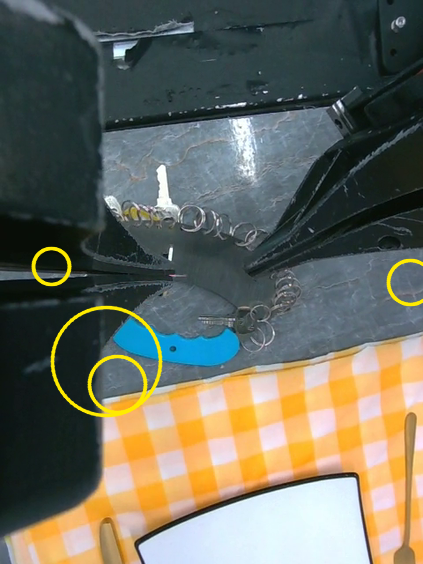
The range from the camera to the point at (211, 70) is 285 mm.
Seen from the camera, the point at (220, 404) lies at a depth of 316 mm.
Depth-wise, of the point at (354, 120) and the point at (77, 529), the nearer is the point at (354, 120).
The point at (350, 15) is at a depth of 291 mm.
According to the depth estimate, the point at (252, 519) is 324 mm from the camera.
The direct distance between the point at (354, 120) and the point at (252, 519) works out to 345 mm.
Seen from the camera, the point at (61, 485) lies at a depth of 32 mm.
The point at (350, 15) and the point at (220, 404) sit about 358 mm from each other.
